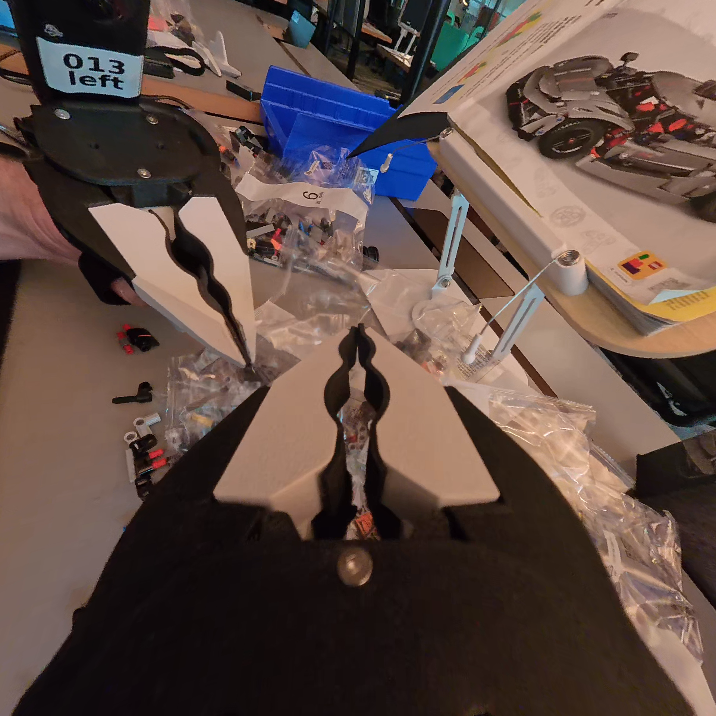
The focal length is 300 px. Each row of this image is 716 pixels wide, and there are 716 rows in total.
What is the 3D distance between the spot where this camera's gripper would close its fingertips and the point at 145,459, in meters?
0.18

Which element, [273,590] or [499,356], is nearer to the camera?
[273,590]

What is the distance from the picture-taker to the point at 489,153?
0.821 ft

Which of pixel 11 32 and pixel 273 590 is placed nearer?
pixel 273 590

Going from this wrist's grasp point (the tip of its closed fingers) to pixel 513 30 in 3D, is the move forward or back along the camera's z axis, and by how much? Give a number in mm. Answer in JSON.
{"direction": "forward", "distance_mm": 207}

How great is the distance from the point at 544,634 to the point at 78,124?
0.26 m

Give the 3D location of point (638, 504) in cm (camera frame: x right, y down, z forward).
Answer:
(24.9, 13.0, 26.6)

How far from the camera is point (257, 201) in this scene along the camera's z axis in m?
0.40

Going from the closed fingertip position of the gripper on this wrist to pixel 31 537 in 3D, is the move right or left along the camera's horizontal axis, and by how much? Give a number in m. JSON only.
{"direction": "left", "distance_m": 0.187}

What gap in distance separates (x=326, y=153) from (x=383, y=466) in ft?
1.74

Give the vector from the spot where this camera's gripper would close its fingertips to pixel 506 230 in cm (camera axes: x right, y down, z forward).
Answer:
(11.8, -8.6, 8.7)

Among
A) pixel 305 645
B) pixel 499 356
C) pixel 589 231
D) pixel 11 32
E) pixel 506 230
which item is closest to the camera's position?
pixel 305 645

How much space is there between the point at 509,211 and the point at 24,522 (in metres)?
0.37

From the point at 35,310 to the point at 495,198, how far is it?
0.39 m

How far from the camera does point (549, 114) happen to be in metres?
0.24

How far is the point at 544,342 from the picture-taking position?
44.9 centimetres

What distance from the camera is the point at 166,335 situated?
0.897 ft

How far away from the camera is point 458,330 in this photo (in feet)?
1.06

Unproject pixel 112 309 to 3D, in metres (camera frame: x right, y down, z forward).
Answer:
(-0.224, -0.044, 0.273)

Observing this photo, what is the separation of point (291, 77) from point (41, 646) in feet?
2.51

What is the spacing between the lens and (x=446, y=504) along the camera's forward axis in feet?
0.21

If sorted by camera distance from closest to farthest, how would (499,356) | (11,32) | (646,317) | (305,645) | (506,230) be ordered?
(305,645)
(646,317)
(506,230)
(499,356)
(11,32)

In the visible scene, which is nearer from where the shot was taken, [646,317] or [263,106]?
[646,317]

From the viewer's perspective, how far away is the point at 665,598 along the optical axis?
220 mm

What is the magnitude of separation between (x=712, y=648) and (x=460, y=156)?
46.5 cm

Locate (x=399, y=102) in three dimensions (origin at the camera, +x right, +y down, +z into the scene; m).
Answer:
(0.129, -0.786, 0.923)

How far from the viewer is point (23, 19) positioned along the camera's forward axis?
0.394 feet
